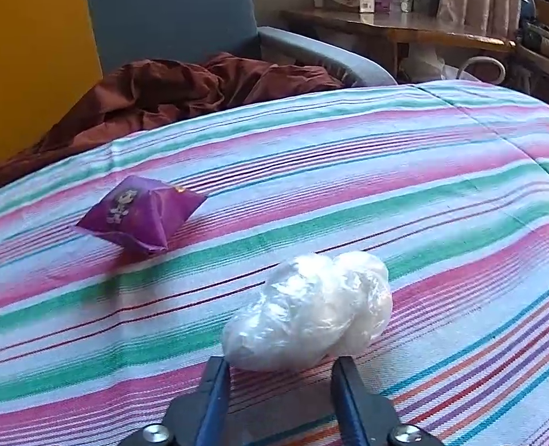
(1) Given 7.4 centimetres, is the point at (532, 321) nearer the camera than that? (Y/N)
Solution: N
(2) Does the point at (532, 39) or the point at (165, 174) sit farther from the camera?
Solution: the point at (532, 39)
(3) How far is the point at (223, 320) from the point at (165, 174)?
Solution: around 13.7 centimetres
